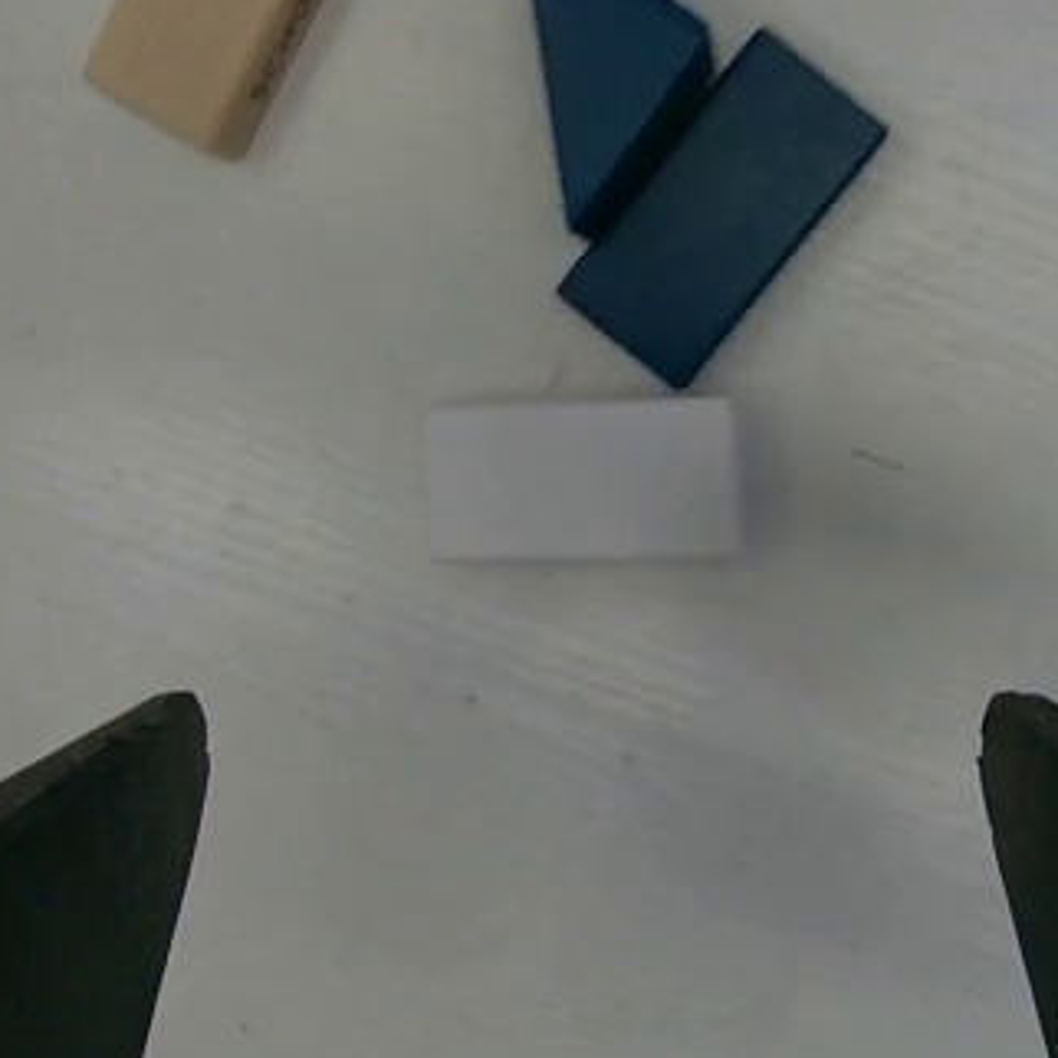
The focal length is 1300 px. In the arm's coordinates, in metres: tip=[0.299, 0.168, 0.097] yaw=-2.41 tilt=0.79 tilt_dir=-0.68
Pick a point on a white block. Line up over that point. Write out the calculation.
White block: pixel (583, 474)
Where the gripper would land: (693, 574)
Error right in the image ≈ -0.022 m
Error up in the image ≈ 0.020 m
Image right, in the arm's axes = (cos(yaw), sin(yaw)) = (cos(-2.41), sin(-2.41)) = (-0.744, -0.668)
Image up, in the arm's axes = (-sin(yaw), cos(yaw)) = (0.668, -0.744)
Move = error right × image right + error up × image up = -0.022 × (-0.744, -0.668) + 0.020 × (0.668, -0.744) = (0.030, 0.000) m
New position = tip + move = (0.299, 0.168) + (0.030, 0.000) = (0.329, 0.168) m
Distance to move = √(0.030² + 0.000²) = 0.030 m
Lined up to begin with (within 0.02 m)? 0.030 ≥ 0.02, so no
